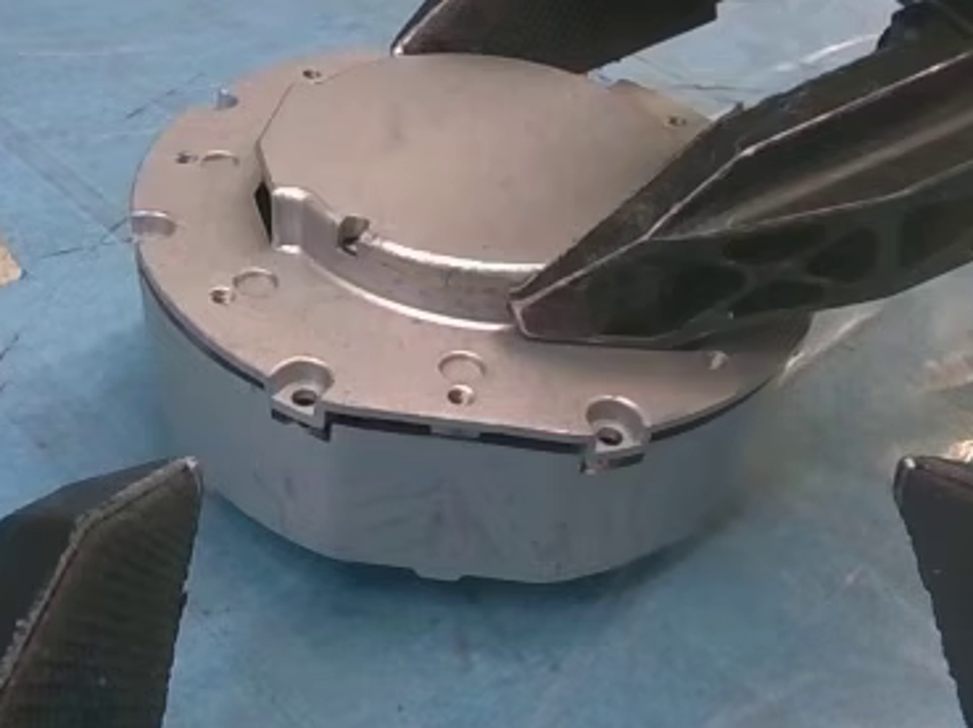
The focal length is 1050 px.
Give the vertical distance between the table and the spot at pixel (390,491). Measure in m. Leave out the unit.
0.025
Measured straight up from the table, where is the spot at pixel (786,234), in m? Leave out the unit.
0.058
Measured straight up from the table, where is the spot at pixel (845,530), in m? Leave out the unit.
0.000
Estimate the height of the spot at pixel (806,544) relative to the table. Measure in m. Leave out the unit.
0.000
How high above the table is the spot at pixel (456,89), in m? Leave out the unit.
0.049
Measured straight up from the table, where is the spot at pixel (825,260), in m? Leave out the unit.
0.054
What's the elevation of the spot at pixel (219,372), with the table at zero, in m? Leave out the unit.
0.034
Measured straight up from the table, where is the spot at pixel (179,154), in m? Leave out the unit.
0.040
